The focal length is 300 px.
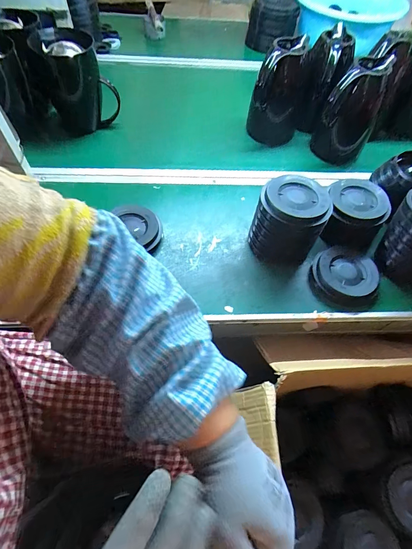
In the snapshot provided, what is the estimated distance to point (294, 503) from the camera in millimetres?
581

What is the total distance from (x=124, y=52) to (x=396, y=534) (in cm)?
139.3

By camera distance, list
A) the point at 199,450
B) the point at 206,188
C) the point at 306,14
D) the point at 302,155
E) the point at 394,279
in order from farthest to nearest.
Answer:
the point at 306,14
the point at 302,155
the point at 206,188
the point at 394,279
the point at 199,450

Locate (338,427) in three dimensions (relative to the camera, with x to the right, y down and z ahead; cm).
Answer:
(28.2, 32.4, 63.7)

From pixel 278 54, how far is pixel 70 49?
435 millimetres

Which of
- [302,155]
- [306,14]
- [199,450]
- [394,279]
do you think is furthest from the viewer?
[306,14]

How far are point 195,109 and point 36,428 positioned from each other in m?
1.143

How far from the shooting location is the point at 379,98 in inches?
26.44

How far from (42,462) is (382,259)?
0.652m

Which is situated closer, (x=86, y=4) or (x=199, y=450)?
(x=199, y=450)

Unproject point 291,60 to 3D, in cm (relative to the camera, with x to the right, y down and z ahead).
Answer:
(18.8, -47.2, 66.3)

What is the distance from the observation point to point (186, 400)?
0.222 metres

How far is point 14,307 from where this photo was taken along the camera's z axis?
0.683 feet

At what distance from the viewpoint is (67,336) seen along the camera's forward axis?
23.3cm

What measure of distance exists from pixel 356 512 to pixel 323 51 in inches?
37.78

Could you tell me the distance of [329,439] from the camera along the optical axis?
630 mm

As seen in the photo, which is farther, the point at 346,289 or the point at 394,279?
the point at 394,279

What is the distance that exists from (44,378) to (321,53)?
841 mm

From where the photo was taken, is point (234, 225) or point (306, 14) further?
point (306, 14)

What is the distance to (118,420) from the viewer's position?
0.324 meters

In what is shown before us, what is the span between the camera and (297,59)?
2.169ft

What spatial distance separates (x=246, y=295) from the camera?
1.791 ft

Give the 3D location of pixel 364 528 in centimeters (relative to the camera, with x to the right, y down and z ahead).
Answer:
(28.9, 46.5, 55.0)
